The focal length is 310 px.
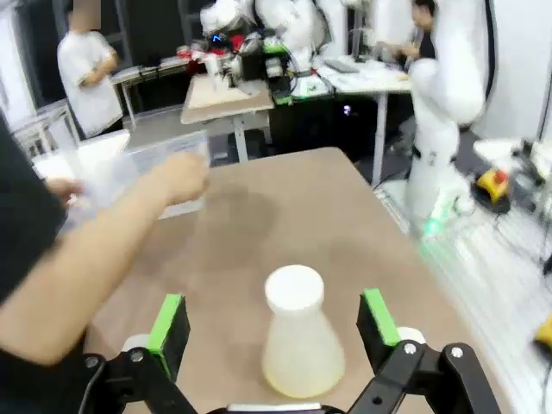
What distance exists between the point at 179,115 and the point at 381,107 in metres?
3.16

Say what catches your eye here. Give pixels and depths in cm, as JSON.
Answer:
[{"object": "flask", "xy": [297, 341], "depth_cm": 27.6}]

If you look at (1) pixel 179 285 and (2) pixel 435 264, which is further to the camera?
(2) pixel 435 264

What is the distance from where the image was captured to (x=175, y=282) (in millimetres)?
515

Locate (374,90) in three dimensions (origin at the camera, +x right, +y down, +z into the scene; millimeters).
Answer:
(580, -711, 1662)

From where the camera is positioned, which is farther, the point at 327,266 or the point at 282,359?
the point at 327,266

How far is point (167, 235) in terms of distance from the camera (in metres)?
0.62

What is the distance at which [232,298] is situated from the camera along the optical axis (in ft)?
1.56

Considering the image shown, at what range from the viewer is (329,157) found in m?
0.81

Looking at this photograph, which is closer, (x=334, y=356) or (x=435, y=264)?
(x=334, y=356)

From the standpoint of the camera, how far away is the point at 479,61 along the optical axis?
1.588 feet

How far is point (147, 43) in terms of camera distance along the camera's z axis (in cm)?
367.9

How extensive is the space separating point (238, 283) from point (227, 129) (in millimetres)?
3129

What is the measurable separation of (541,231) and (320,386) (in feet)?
2.61

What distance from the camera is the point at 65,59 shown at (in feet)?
5.21

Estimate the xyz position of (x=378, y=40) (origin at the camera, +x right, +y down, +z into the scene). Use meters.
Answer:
(1.515, -2.518, 3.941)

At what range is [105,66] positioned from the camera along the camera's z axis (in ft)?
5.77

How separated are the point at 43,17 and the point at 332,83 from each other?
168.47 inches
